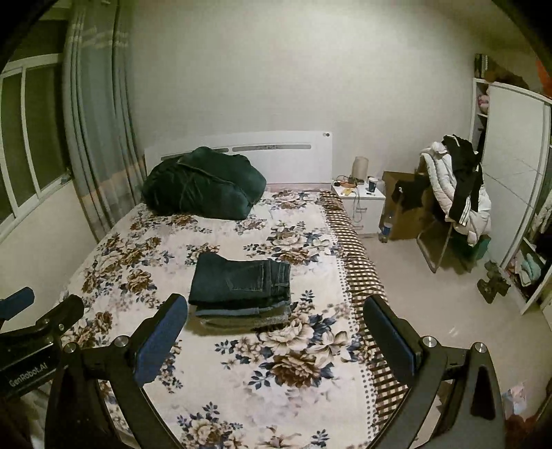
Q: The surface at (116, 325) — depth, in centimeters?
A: About 73.0 cm.
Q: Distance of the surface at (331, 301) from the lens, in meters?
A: The depth is 0.847 m.
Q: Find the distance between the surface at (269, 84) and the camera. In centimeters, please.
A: 146.0 cm or so.
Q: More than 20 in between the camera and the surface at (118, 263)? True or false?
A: true
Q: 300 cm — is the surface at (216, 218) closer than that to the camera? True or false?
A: true
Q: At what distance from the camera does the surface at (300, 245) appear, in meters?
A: It's 1.175 m away.
